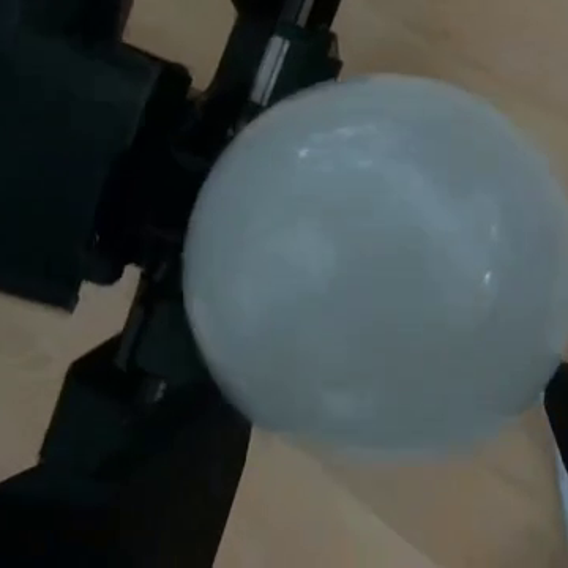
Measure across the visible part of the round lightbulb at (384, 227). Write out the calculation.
Real size ≈ 6.1 cm
Edge pixels: (384, 76), (384, 448)
Size in pixels = 448 - 76 = 372 px
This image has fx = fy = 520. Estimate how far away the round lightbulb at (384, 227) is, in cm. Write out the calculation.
Depth = focal length · real size / size in pixels = 520 · 6.1 / 372 = 8.5 cm
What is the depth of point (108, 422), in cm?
14.6
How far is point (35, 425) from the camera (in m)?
0.250
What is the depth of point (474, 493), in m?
0.204
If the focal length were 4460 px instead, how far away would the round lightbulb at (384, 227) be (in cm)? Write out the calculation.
Depth = focal length · real size / size in pixels = 4460 · 6.1 / 372 = 73.1 cm
